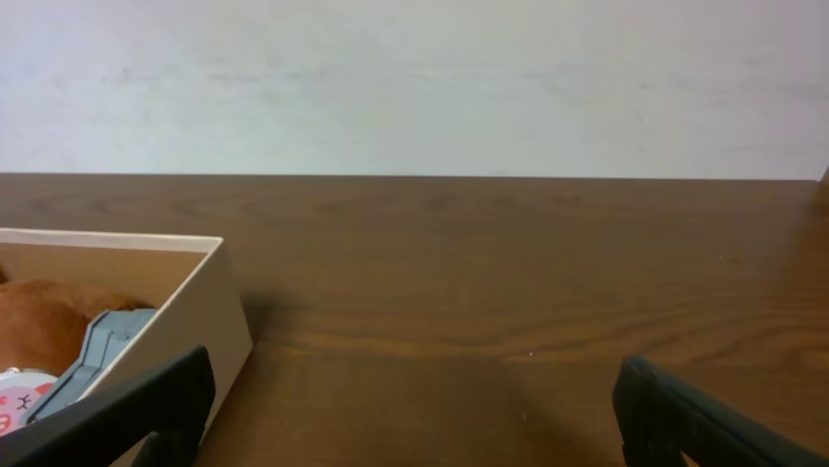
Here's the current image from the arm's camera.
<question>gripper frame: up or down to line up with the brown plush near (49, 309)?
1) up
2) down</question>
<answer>2) down</answer>
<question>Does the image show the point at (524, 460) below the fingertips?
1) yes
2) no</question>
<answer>1) yes</answer>
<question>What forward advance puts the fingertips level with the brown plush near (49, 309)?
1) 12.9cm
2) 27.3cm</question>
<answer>1) 12.9cm</answer>
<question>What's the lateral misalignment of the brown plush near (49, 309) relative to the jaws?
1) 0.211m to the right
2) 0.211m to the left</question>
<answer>2) 0.211m to the left</answer>
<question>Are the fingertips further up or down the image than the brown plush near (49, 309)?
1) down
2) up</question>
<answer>1) down</answer>
